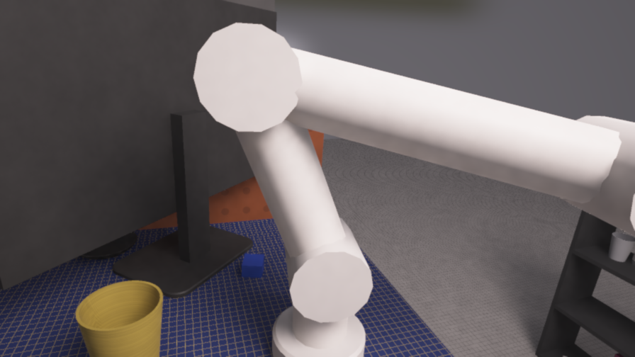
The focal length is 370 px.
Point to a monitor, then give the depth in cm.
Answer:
(114,137), 52.1 cm

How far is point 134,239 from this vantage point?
731 mm

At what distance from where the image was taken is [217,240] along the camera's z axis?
2.505ft

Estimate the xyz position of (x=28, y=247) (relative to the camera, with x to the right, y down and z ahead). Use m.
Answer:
(-0.347, 0.083, 0.447)

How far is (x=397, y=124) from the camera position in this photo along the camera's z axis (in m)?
0.340

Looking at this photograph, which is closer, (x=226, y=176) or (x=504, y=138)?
(x=504, y=138)

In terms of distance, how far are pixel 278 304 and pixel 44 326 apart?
33.0 cm

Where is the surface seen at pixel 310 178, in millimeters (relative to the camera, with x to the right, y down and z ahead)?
(-8, 0, 399)

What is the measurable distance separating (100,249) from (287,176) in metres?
0.522

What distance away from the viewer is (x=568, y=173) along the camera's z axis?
330mm

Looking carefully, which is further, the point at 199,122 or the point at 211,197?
the point at 211,197

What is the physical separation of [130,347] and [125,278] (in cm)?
27.6

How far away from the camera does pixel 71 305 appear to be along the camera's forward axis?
22.35 inches

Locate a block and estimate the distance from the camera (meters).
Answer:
(253, 265), 0.659 meters

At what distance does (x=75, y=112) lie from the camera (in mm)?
466

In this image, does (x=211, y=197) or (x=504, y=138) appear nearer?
(x=504, y=138)

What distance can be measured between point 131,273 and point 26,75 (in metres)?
0.359

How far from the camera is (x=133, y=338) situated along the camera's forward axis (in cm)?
39.0

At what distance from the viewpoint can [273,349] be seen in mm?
489
